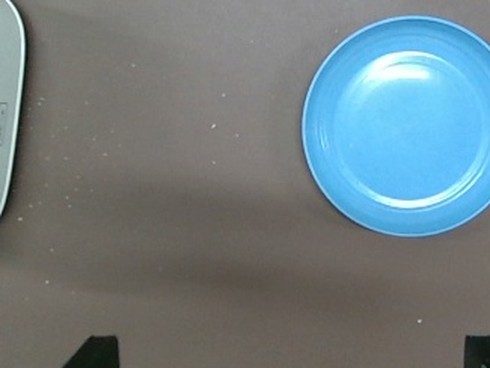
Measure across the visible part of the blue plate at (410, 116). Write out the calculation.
Actual size ≈ 19.9 cm
Opposite edges: (412, 17), (412, 236)
Size in the image = 236 - 17 = 219 px
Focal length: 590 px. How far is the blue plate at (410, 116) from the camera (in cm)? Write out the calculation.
Distance = focal length * actual size / size in the image = 590 * 19.9 / 219 = 53.6 cm
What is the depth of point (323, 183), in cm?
52.7
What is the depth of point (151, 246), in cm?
54.5
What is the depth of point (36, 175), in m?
0.534
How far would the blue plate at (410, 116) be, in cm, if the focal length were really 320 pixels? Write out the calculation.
Distance = focal length * actual size / size in the image = 320 * 19.9 / 219 = 29.1 cm
